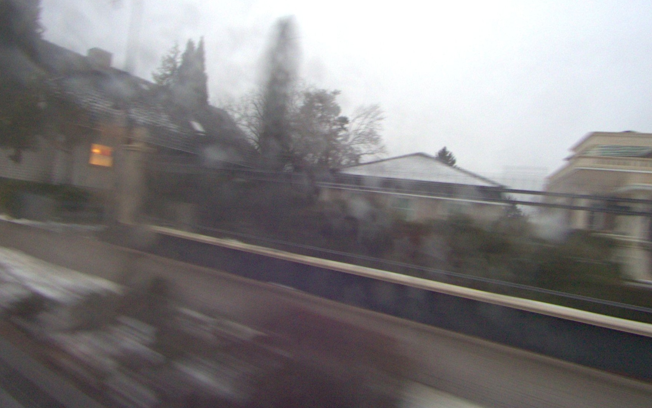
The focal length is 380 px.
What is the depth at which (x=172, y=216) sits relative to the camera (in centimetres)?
975

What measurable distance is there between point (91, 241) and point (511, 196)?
840 centimetres

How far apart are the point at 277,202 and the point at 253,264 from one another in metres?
1.15

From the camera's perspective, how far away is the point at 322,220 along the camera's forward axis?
8.44 meters

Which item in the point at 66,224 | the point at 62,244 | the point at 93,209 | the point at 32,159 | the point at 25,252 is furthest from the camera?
the point at 32,159

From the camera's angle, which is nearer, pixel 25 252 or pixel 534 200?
pixel 534 200

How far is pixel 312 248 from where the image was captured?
7.77m

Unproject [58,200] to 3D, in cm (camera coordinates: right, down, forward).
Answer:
(-793, -10, 1092)

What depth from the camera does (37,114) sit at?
10678 millimetres

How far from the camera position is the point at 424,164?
65.1ft

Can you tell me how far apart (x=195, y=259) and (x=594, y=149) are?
80.2 feet

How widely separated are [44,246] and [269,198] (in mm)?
4452

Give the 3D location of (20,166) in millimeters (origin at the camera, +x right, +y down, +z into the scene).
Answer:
(-14934, -1776, 17977)

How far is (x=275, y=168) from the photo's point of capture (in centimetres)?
790

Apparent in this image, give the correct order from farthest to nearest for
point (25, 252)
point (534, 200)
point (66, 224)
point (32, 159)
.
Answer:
point (32, 159), point (66, 224), point (25, 252), point (534, 200)

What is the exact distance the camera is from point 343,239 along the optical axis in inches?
311

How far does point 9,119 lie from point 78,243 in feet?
27.6

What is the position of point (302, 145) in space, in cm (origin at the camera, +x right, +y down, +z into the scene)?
(-117, -277, 1852)

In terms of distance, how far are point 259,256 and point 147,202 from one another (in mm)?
3969

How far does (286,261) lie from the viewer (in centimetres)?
627

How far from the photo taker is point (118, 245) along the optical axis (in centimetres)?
821

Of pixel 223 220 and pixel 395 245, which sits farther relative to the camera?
pixel 223 220
